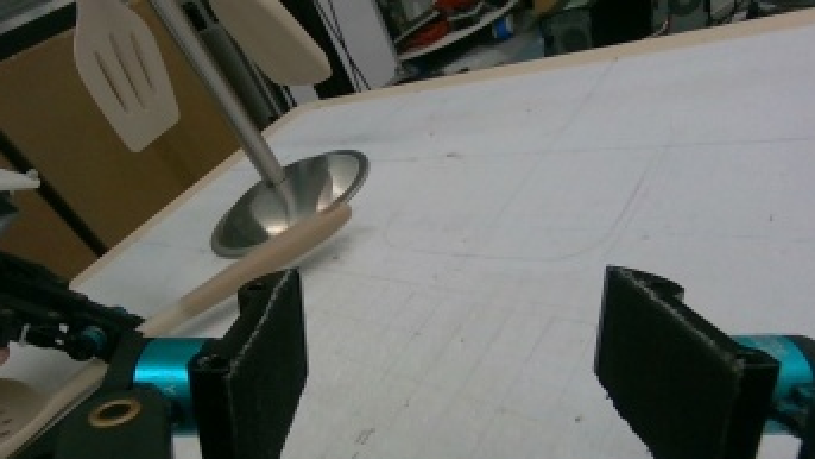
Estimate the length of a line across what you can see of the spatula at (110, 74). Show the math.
True size ≈ 6.1 cm
Edge pixels: (85, 87), (158, 51)
Size in pixels = √((158 − 85)² + (87 − 51)²) = 81 px
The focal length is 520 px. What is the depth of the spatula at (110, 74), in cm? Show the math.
Distance from the camera = focal length × true size / size in pixels = 520 × 6.1 / 81 = 39.2 cm
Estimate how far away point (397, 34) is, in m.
2.867
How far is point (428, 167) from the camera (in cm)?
37.4
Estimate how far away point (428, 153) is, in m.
0.393
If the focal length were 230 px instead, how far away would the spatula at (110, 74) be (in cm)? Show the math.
Distance from the camera = focal length × true size / size in pixels = 230 × 6.1 / 81 = 17.3 cm
